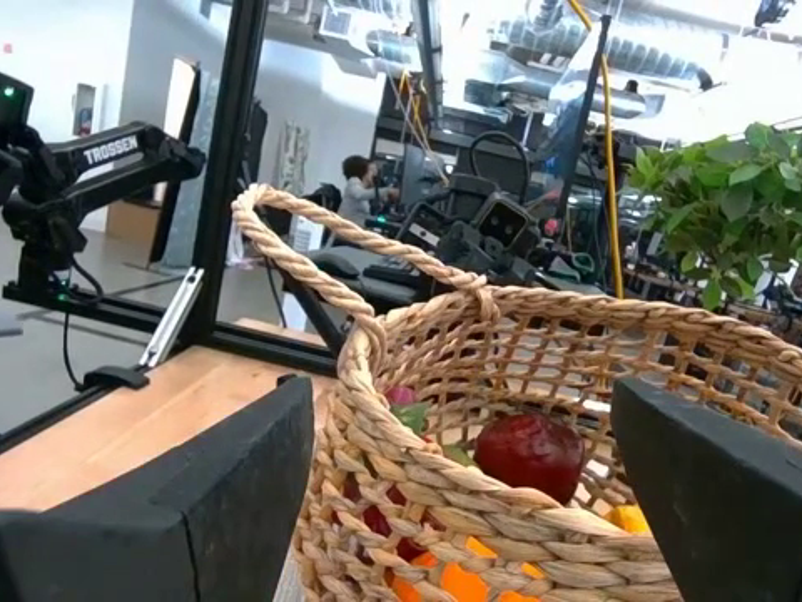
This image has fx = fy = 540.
Query: Along the approach direction, how far is the fruit @ 530,448 past the fingertips?
(A) 12.1 cm
(B) 119.6 cm
(C) 26.0 cm
(D) 55.8 cm
Result: C
Query: Across and up/down, how far is the fruit @ 530,448 from where the TCP is pointing?
(A) 7.3 cm to the right / 19.8 cm up
(B) 7.3 cm to the right / 19.8 cm down
(C) 7.3 cm to the left / 19.8 cm down
(D) 7.3 cm to the left / 19.8 cm up
Result: B
